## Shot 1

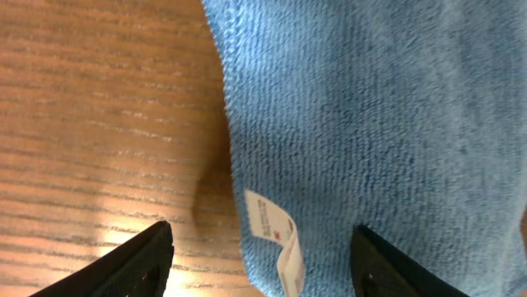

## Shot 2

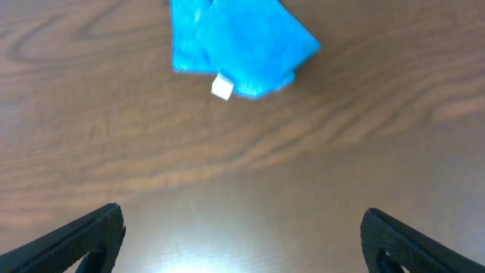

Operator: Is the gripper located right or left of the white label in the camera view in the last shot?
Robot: right
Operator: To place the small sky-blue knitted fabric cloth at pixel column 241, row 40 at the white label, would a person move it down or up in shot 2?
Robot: down
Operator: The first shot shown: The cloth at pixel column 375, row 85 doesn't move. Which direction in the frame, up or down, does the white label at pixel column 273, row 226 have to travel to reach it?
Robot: up
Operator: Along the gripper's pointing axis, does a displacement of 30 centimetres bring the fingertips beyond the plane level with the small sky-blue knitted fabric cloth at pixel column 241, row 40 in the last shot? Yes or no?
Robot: yes
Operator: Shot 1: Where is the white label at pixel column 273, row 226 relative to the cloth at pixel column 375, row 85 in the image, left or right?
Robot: left
